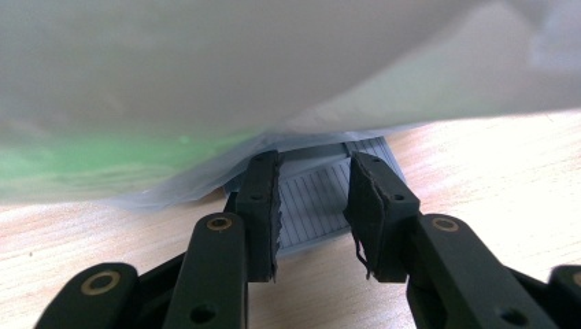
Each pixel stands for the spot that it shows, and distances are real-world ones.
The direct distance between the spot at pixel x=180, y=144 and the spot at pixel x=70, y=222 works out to 0.05 m.
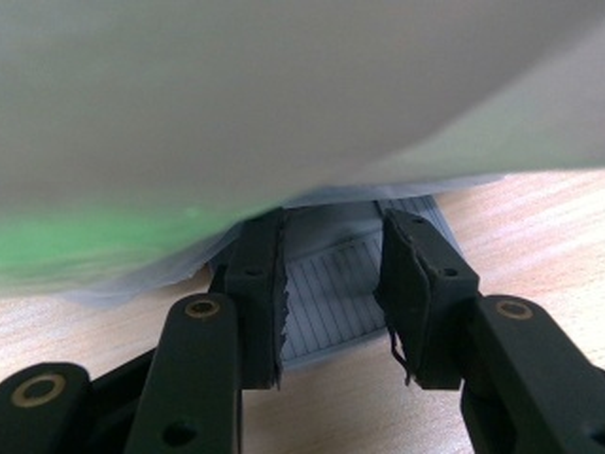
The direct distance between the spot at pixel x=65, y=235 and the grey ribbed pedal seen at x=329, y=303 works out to 0.07 m.
